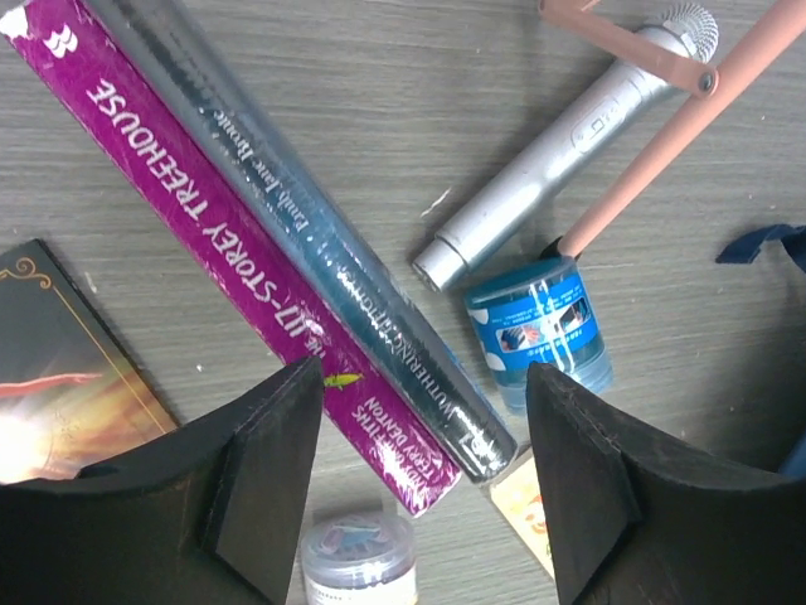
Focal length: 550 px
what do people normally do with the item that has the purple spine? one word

reading

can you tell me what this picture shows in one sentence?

a black gripper is over a grey wood-look surface with two books standing spine up, a silver handheld item, a couple of small tubs and a pinkish rod scattered around.

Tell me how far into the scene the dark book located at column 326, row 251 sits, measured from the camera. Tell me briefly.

Depth: 15.7 cm.

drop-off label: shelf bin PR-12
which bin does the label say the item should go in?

bin PR-12

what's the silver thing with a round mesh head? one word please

microphone

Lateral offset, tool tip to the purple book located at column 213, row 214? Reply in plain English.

For the purple book located at column 213, row 214: 6.4 cm to the left.

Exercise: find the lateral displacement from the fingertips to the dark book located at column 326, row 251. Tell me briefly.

2.7 cm to the left or so.

